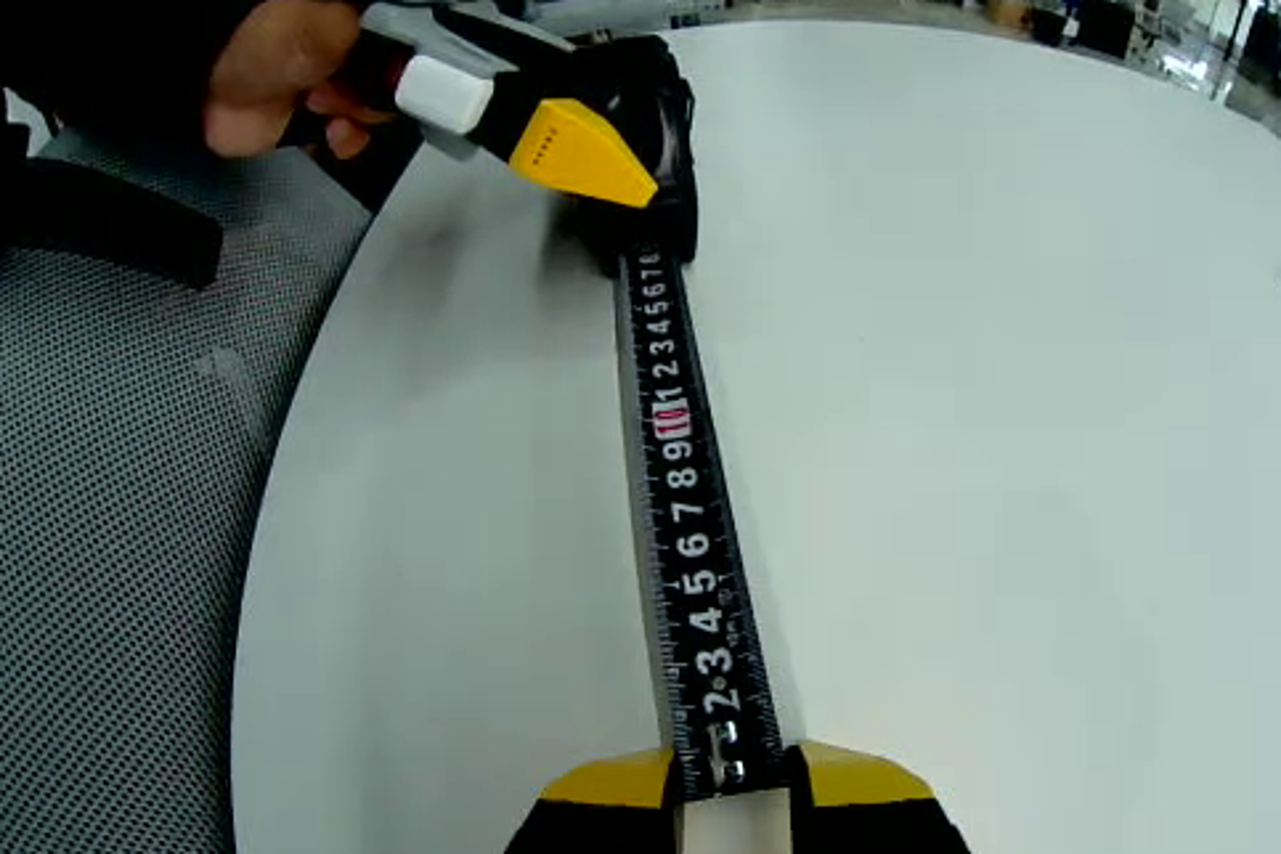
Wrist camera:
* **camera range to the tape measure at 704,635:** 0.13 m
